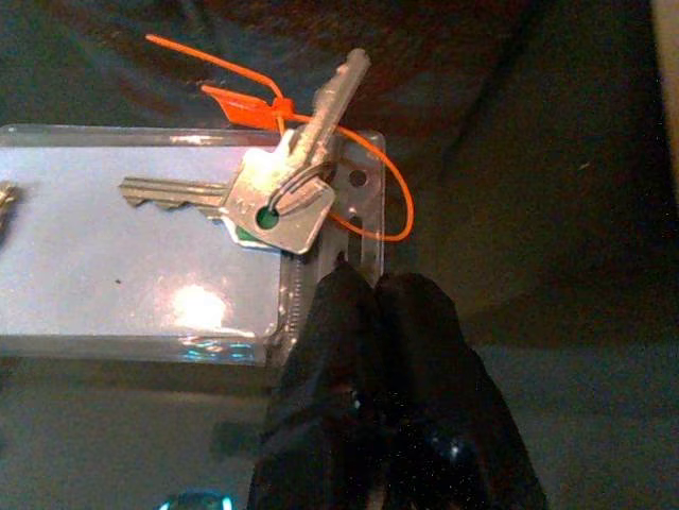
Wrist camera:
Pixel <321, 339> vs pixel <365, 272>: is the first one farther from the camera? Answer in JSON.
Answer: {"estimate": false}
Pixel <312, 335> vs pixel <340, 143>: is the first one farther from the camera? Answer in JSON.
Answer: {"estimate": false}
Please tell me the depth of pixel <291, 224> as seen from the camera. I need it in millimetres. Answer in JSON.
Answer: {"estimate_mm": 101}
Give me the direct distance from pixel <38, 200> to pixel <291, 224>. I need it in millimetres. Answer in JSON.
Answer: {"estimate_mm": 71}
